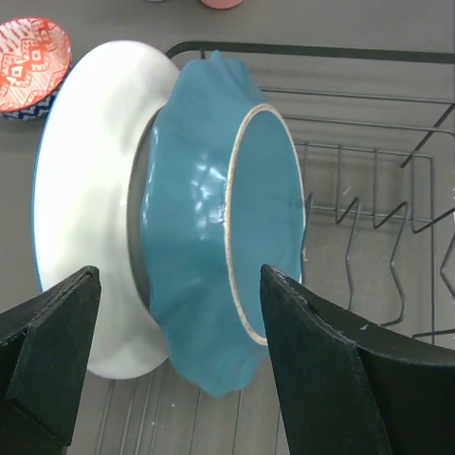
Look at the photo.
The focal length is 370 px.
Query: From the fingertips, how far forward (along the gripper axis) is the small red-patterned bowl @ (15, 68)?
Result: around 12.8 inches
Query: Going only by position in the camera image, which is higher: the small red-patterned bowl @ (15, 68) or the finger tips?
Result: the small red-patterned bowl @ (15, 68)
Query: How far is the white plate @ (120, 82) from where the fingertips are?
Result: around 3.9 inches
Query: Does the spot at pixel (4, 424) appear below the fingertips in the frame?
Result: yes
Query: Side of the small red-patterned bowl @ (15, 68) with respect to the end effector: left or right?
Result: left
